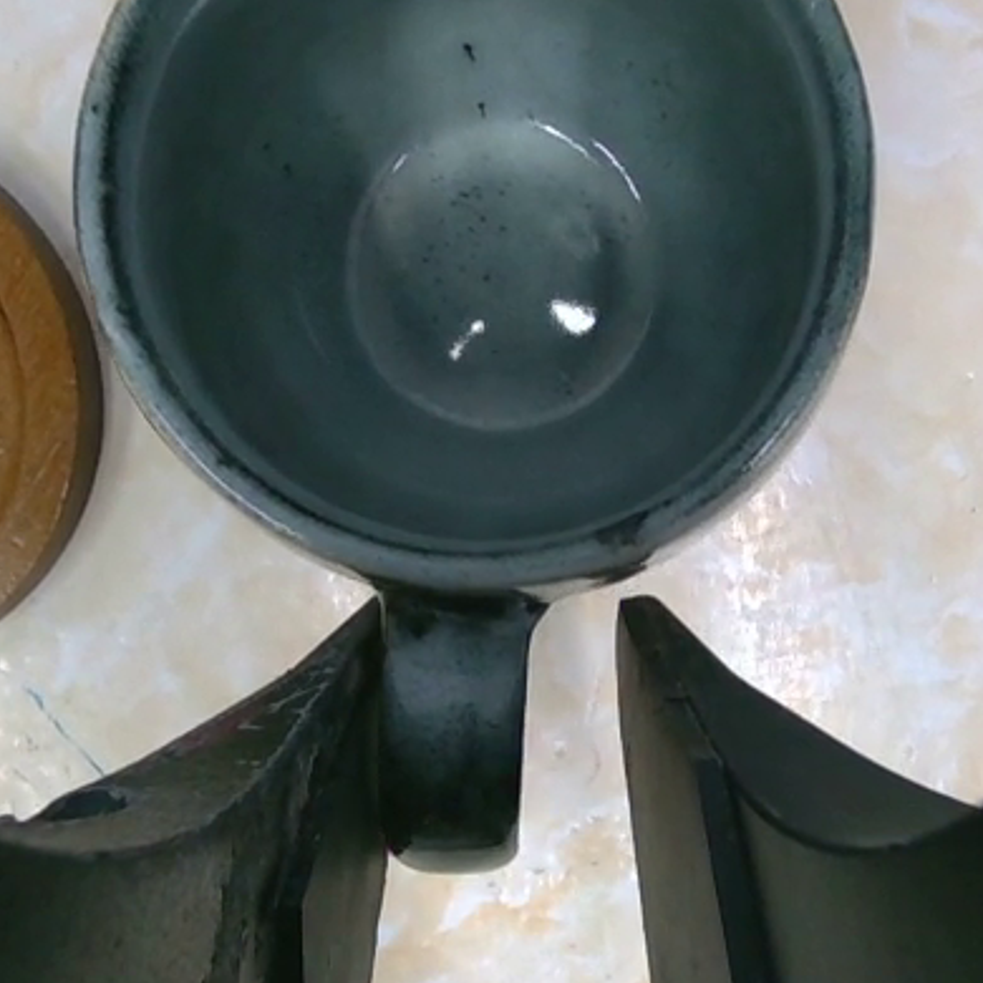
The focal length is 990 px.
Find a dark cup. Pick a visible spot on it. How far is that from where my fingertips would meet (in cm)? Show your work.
Where the fingertips would meet: at (514, 614), depth: about 14.9 cm
Dark cup: at (475, 182), depth: about 12.3 cm
Ahead = object depth - fingertip depth = 12.3 - 14.9 = -2.6 cm
Right of the fingertips: about -0.4 cm
Down from the fingertips: about -5.7 cm
Straight-line distance = sqrt(ahead^2 + right^2 + down^2) = sqrt((-2.6)^2 + (-0.4)^2 + (-5.7)^2) = 6.3 cm
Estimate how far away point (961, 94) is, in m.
0.190
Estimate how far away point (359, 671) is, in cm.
11.0
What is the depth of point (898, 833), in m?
0.064
